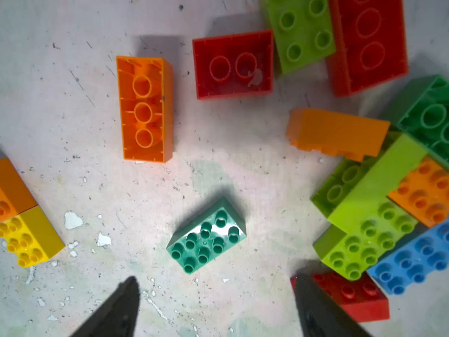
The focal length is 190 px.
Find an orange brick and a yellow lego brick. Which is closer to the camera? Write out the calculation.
Orange brick: pixel (335, 134), depth ≈ 11.5 cm
Yellow lego brick: pixel (28, 233), depth ≈ 18.2 cm
Comparison: 11.5 < 18.2
Answer: orange brick
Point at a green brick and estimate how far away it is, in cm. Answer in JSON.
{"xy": [215, 230], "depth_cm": 15.3}
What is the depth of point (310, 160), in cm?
15.1
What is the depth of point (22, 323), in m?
0.248
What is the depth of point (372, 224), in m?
0.137
